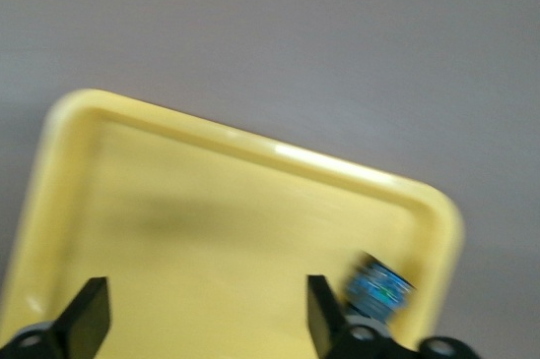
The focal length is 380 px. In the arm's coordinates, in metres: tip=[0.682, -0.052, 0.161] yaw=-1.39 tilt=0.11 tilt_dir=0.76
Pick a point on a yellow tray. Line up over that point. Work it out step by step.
Yellow tray: at (207, 219)
Spot straight below the gripper: (229, 212)
Error right in the image ~ -0.020 m
Error up in the image ~ -0.007 m
Image right, in the arm's axes = (cos(yaw), sin(yaw)) = (cos(-1.39), sin(-1.39)) = (0.180, -0.984)
Image up, in the arm's axes = (-sin(yaw), cos(yaw)) = (0.984, 0.180)
Move = error right * image right + error up * image up = -0.020 * (0.180, -0.984) + (-0.007) * (0.984, 0.180) = (-0.010, 0.018) m
New position = tip + move = (0.682, -0.052) + (-0.010, 0.018) = (0.672, -0.034) m
Distance to move = sqrt((-0.010)**2 + 0.018**2) = 0.021 m
Already lined up (within 0.02 m)? 0.021 >= 0.02, so no
